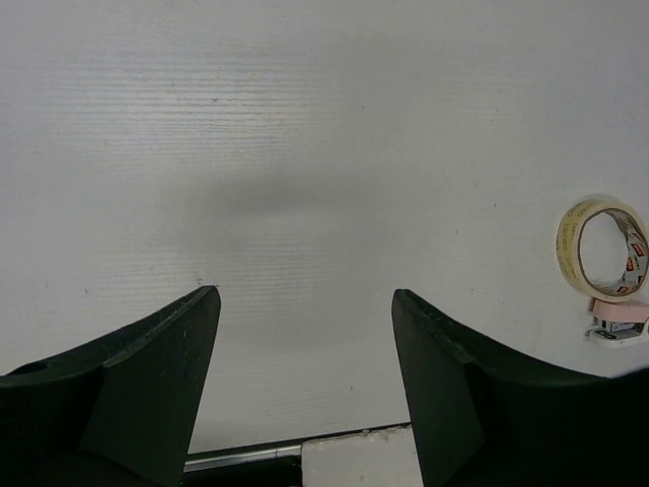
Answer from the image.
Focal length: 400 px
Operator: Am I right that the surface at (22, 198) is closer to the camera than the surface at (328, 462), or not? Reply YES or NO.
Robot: YES
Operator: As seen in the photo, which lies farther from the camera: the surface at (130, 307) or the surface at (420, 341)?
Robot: The surface at (130, 307)
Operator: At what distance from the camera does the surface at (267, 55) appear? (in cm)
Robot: Around 26.0 centimeters
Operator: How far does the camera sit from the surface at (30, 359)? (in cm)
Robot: Around 26.9 centimeters
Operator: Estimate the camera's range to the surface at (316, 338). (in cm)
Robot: Around 31.3 centimeters
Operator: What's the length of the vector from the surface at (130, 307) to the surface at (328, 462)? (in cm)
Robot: Around 21.0 centimeters
